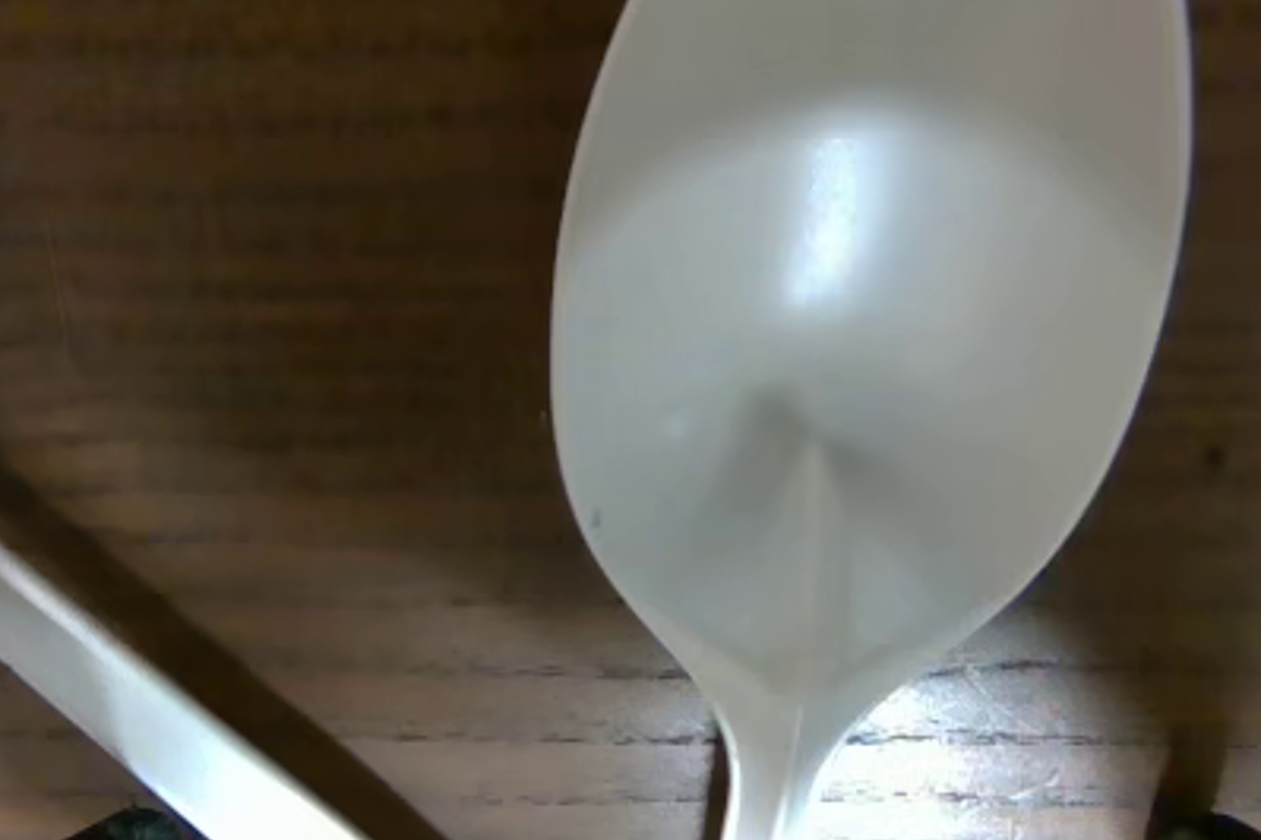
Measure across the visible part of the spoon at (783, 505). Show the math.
Actual span: about 3.7 cm
Endpoints: (573, 505), (1082, 505)
Span in the image = 1082 - 573 = 509 px
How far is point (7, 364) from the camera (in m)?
0.08
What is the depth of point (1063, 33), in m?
0.06
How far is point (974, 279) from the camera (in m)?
0.07
